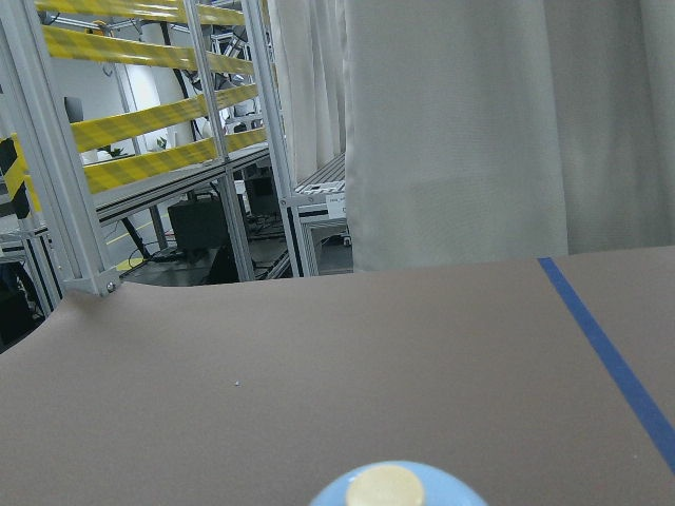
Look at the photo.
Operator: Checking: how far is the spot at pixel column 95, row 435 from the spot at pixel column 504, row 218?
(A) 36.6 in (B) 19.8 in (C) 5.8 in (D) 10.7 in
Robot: B
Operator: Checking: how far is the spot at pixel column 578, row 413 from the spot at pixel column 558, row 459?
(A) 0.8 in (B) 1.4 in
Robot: B
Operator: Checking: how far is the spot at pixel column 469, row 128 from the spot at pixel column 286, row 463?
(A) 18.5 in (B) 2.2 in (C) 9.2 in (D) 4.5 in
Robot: A
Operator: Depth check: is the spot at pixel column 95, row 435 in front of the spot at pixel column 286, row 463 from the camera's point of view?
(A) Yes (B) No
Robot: B
